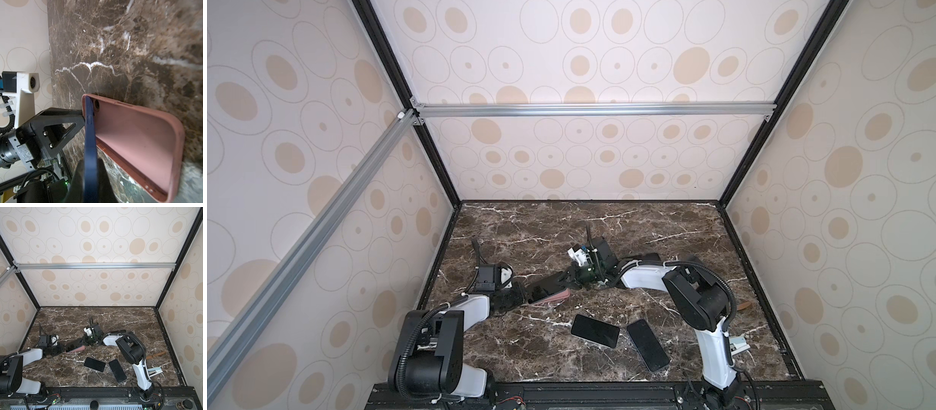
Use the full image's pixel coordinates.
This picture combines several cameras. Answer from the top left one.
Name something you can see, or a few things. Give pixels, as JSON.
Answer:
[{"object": "case", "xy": [131, 137]}]

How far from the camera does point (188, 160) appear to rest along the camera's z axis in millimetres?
89

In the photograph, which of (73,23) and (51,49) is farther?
(51,49)

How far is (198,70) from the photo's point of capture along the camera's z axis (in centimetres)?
7.8

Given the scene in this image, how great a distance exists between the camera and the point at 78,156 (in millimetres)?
292

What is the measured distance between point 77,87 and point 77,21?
11.5 centimetres

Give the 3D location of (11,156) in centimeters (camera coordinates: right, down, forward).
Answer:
(-15.3, 8.7, 18.0)

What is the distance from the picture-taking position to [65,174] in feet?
1.28

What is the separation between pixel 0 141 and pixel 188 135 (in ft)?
0.83

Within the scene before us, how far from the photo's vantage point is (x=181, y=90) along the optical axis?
8.7 centimetres

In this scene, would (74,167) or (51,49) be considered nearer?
(74,167)

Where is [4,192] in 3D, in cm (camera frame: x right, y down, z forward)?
(-47.8, 41.8, 51.9)

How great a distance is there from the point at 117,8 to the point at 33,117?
0.17 meters

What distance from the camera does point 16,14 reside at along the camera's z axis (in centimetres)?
36.9

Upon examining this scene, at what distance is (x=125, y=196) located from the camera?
0.15 metres

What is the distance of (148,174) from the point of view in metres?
0.12

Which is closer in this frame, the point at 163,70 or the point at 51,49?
the point at 163,70

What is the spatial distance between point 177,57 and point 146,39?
31 millimetres
